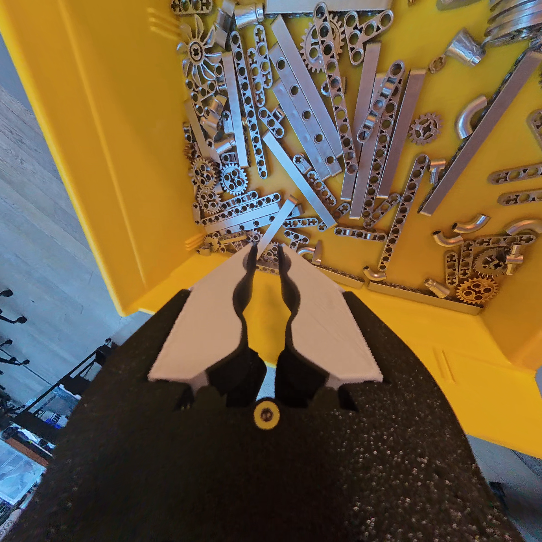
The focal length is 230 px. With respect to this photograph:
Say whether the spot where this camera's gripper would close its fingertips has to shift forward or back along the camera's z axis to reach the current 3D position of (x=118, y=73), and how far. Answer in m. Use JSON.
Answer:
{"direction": "back", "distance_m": 0.023}

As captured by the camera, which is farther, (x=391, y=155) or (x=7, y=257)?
(x=7, y=257)

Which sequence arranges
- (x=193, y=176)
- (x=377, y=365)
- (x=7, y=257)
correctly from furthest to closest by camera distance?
(x=7, y=257) → (x=193, y=176) → (x=377, y=365)

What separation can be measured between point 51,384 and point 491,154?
486.9 centimetres

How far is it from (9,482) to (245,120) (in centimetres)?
247.0

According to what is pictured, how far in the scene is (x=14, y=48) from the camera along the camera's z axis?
0.310ft

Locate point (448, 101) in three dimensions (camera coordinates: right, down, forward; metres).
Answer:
(0.102, -0.097, 0.131)

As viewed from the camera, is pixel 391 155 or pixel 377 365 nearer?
pixel 377 365

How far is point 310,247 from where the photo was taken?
20.1cm

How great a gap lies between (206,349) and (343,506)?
4.9 cm

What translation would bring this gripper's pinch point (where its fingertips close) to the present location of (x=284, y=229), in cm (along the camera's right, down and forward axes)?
(1.2, -2.3, 5.2)

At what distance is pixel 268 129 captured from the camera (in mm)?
163

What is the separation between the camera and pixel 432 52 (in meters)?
0.124

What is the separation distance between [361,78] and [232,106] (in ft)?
0.280

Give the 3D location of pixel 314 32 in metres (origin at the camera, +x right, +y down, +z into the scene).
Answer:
(0.025, -0.137, 0.131)

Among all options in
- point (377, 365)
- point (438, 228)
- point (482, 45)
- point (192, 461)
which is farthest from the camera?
point (438, 228)

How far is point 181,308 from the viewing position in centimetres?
8.7

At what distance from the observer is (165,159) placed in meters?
0.175

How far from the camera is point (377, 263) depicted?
0.633 feet

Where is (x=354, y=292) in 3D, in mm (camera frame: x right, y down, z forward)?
(75, 19, 203)

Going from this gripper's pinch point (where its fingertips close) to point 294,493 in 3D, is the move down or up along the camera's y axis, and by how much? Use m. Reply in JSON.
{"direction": "down", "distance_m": 0.055}

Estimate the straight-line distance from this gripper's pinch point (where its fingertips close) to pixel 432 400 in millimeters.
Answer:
113

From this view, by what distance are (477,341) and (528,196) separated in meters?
0.101

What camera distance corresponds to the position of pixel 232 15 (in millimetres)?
138

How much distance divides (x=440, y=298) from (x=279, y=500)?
0.651ft

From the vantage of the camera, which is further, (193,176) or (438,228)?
(193,176)

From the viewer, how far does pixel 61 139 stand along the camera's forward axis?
0.116 meters
